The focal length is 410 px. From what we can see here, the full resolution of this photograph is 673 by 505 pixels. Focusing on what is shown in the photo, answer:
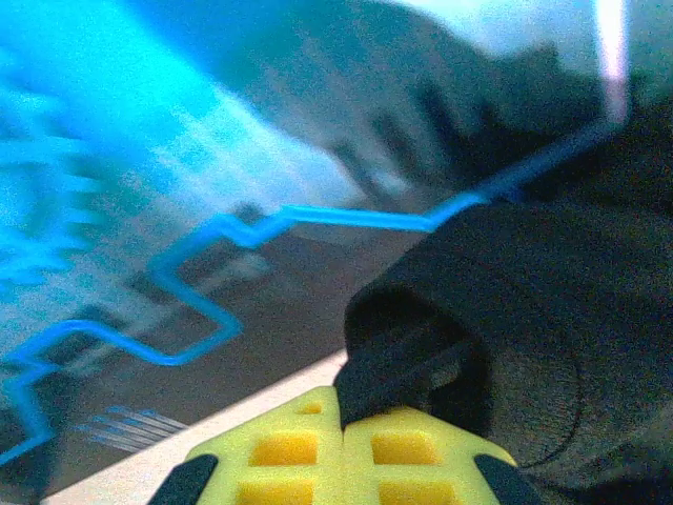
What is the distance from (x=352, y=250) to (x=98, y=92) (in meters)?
0.28

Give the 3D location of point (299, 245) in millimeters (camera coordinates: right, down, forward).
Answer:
(-41, -12, 439)

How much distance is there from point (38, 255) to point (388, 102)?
0.35m

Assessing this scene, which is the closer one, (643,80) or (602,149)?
(643,80)

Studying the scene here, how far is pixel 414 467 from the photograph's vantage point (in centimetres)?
6.1

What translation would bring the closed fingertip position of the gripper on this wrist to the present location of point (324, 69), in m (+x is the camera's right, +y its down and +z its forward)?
(-0.012, -0.179, 0.224)

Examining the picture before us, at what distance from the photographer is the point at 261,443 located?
7.0 centimetres

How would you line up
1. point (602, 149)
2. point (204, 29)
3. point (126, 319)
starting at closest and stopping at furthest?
1. point (204, 29)
2. point (602, 149)
3. point (126, 319)

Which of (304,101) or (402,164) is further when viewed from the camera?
(402,164)

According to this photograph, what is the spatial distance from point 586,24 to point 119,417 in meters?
0.73

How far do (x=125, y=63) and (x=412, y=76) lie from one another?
216mm

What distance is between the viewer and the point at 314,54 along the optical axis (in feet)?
1.01

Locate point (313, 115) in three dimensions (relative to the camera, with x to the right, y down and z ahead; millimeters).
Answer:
(-20, -117, 341)

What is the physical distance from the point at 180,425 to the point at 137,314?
0.933ft

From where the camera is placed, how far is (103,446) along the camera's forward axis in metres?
0.67

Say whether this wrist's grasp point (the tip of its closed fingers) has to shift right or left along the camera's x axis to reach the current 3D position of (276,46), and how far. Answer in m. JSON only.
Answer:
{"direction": "left", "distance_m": 0.047}

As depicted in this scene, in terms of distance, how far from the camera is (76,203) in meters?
0.36

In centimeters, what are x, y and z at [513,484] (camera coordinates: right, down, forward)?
(2.4, 3.1, 5.5)

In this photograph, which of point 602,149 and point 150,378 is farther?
point 150,378

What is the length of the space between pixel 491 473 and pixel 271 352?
530 millimetres

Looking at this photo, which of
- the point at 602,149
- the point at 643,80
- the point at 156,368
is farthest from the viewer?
the point at 156,368

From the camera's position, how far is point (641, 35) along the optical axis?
341 millimetres

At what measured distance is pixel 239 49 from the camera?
0.30 m

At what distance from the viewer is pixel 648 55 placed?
35.5 centimetres

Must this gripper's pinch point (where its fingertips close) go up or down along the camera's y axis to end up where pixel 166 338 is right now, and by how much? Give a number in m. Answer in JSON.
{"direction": "down", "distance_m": 0.066}

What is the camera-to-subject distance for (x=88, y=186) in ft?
1.15

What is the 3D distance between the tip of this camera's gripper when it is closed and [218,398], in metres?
0.59
